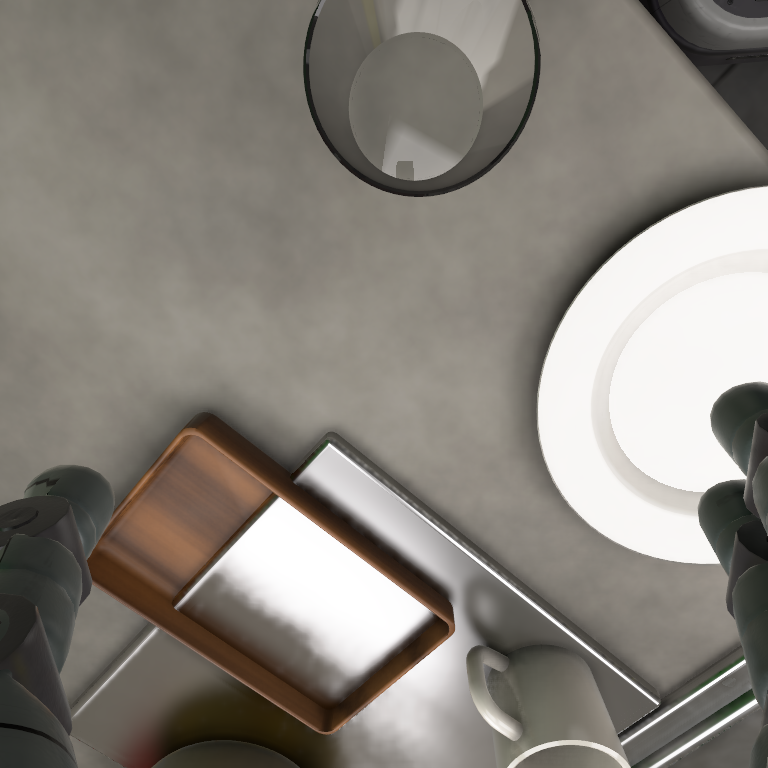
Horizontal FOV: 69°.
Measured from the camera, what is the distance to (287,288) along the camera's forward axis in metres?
0.327

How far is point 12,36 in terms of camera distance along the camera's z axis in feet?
0.944

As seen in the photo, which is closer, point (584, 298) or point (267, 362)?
point (584, 298)

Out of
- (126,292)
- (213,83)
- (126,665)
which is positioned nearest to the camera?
(213,83)

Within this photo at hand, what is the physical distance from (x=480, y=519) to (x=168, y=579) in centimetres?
22.3

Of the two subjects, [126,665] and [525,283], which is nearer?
[525,283]

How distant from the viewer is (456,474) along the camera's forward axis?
36.4cm

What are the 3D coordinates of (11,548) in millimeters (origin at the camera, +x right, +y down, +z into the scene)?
(-62, 27, 93)

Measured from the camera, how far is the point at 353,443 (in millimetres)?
359

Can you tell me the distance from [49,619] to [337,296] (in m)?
0.259

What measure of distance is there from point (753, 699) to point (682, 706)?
0.047 meters

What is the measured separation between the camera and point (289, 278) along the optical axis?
325 mm

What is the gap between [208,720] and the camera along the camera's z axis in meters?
0.429

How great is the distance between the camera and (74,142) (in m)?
0.304

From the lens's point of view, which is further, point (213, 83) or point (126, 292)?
point (126, 292)

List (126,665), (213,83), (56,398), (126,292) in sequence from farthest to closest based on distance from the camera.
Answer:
(126,665), (56,398), (126,292), (213,83)

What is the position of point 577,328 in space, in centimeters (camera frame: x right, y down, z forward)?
(10.8, -3.1, 31.1)

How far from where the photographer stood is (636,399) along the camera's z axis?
337 millimetres

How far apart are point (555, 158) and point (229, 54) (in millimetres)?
178

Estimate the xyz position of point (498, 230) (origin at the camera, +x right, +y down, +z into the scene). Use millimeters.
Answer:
(64, -85, 312)

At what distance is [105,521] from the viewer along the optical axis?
0.123m

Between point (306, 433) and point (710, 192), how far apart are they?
0.268 m

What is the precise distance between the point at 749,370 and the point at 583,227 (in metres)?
0.132
